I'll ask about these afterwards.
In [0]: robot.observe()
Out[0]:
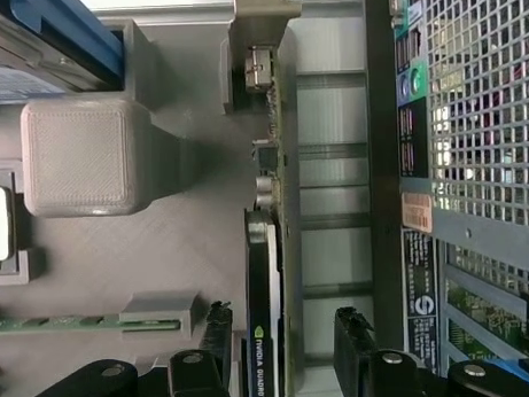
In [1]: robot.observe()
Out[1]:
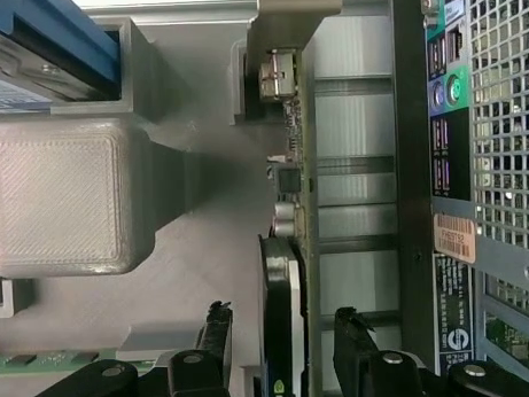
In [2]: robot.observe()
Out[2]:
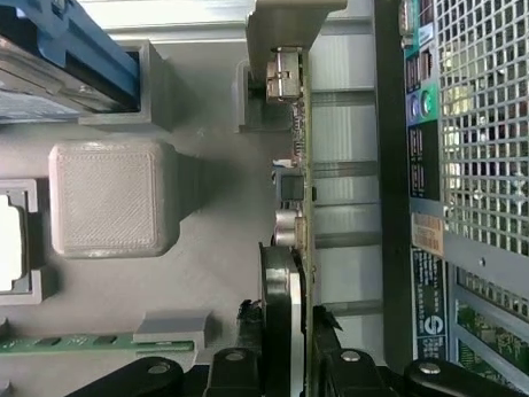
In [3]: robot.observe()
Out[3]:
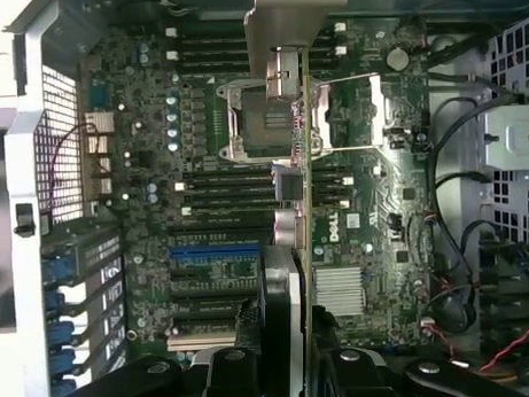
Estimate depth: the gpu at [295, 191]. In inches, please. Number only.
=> 5.8
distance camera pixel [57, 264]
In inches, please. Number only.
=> 11.5
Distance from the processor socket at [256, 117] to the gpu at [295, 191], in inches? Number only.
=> 10.6
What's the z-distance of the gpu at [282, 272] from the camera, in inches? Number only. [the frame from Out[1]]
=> 5.9
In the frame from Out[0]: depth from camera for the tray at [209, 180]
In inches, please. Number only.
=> 9.8
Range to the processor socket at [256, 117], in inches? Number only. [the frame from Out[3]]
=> 16.0
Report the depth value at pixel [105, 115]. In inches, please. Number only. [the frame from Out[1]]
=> 7.2
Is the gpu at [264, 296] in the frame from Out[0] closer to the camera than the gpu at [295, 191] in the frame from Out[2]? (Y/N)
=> N.
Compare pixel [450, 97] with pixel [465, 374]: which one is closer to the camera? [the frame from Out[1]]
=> pixel [465, 374]
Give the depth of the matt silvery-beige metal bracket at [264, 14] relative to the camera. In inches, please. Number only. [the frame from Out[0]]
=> 5.0
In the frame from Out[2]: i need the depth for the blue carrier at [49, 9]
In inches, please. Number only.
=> 4.5
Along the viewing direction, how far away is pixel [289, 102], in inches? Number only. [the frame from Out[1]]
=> 6.1
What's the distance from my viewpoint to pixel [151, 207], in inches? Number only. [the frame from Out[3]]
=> 16.1
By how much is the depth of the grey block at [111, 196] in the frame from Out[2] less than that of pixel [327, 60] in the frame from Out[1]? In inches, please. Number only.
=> 4.6
